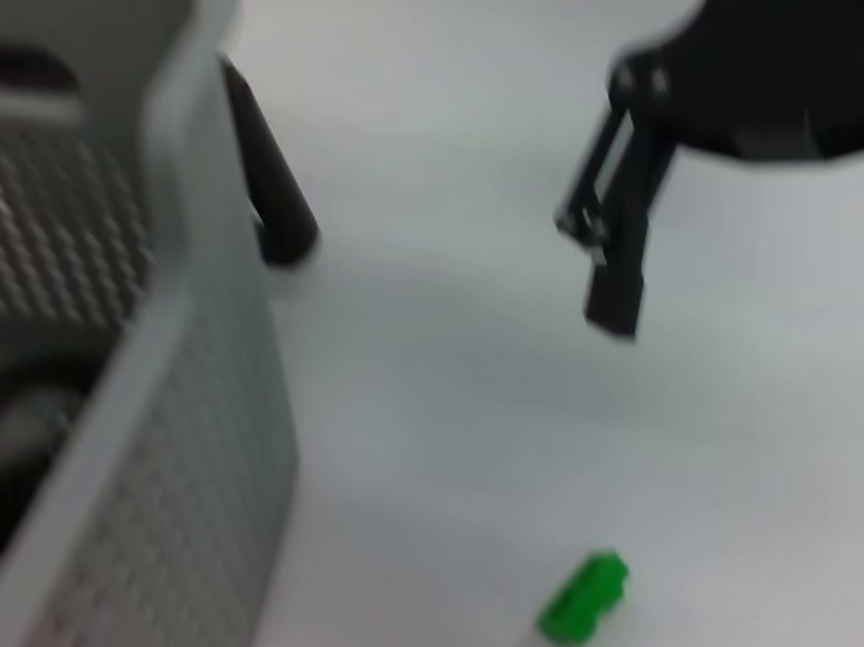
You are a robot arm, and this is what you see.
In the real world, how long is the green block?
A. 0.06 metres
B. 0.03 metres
B
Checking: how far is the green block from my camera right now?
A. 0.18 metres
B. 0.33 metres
B
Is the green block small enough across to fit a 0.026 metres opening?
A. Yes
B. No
A
